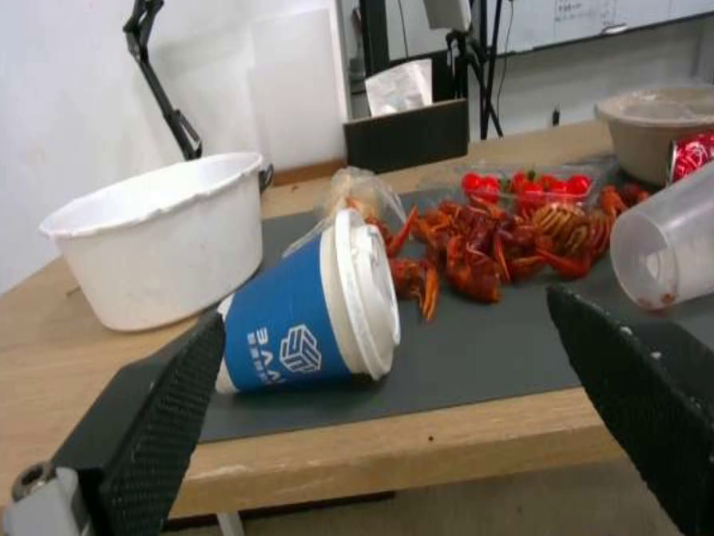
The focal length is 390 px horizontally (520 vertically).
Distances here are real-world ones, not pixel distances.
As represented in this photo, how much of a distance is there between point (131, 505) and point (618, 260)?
31.7 centimetres

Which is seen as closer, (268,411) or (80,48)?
(268,411)

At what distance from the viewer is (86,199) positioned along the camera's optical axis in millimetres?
452

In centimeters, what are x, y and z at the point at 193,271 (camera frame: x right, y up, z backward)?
(-15.7, -0.2, -37.0)

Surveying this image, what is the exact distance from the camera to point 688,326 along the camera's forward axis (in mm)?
260

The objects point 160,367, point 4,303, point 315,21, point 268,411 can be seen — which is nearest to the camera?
point 160,367

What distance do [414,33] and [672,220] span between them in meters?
2.376

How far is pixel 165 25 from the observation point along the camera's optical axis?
748 millimetres

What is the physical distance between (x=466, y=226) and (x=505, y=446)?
0.218m

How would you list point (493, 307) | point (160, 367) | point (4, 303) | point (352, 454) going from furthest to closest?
point (4, 303) > point (493, 307) > point (352, 454) > point (160, 367)

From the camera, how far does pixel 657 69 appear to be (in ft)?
8.704

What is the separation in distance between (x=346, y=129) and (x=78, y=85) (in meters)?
0.548

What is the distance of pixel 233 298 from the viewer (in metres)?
0.279

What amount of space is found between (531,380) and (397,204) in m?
0.249

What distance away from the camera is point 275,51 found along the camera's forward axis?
716mm

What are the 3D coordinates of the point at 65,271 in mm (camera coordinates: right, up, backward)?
(-441, -4, -573)

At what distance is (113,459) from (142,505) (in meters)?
0.012

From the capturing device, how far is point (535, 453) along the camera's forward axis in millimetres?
213

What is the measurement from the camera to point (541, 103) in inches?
105.57

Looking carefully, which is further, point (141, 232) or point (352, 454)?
point (141, 232)

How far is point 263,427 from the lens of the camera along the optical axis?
246 millimetres

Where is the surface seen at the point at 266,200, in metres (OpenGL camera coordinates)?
(-0.164, 0.091, -0.703)

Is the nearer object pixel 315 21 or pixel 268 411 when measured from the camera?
pixel 268 411
